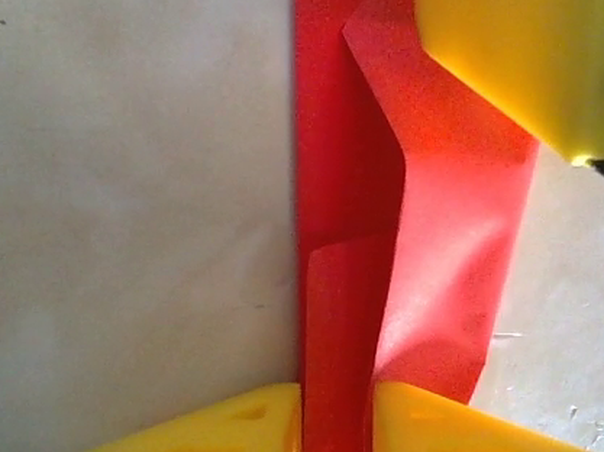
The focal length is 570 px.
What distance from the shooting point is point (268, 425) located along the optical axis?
7.6cm

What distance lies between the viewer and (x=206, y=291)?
0.278 ft

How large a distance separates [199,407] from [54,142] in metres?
0.043

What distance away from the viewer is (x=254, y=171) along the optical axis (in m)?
0.085

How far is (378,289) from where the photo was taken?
0.317ft

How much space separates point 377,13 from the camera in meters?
0.087

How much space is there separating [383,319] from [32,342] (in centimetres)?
5.3

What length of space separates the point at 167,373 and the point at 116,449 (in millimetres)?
15

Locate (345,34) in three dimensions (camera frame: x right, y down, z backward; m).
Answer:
(0.007, -0.029, -0.085)

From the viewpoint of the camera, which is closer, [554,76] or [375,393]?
[554,76]

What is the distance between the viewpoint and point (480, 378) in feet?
0.377

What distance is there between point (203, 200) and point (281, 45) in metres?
0.025

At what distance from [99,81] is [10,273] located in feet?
0.086

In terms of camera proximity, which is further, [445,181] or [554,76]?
[445,181]

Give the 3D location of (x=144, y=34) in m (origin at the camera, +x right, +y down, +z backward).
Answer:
(-0.021, -0.025, -0.074)

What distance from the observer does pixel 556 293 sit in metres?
0.122

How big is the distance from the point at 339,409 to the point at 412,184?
40 mm

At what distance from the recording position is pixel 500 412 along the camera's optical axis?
120 mm

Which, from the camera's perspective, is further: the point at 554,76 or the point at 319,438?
the point at 319,438

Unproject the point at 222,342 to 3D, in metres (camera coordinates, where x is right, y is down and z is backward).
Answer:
(-0.012, 0.017, -0.087)

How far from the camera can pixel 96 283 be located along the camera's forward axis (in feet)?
0.253
